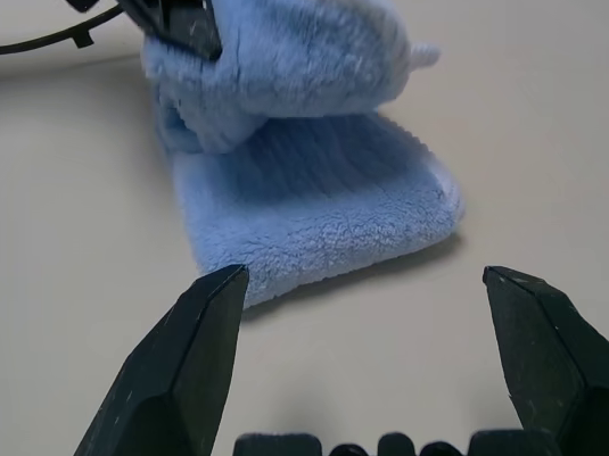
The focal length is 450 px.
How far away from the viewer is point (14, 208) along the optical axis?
8.77 inches

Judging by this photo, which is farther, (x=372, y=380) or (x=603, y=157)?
(x=603, y=157)

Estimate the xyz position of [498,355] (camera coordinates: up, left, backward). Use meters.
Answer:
(-0.056, -0.085, -0.191)

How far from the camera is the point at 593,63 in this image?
390 millimetres

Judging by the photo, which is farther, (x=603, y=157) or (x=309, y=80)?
(x=603, y=157)

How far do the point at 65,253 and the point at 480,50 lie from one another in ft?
1.16

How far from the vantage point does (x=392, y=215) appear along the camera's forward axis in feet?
0.72

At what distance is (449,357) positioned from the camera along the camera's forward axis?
0.617ft

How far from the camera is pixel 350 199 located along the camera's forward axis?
22.3cm

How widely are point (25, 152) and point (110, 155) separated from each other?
45mm

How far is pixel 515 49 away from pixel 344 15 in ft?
0.94

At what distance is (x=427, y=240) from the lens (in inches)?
8.65

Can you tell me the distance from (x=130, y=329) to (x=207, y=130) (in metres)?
0.09

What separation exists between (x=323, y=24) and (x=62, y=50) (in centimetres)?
24.5

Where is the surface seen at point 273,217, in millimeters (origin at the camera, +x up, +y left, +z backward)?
(5, 14, -212)

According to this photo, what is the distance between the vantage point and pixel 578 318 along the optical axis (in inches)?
3.43

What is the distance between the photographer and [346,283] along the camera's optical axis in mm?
210

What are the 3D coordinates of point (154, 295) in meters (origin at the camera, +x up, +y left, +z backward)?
(-0.030, 0.066, -0.197)

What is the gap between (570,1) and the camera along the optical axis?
48.4 cm

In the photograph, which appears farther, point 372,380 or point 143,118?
point 143,118

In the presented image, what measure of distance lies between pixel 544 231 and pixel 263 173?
158 millimetres
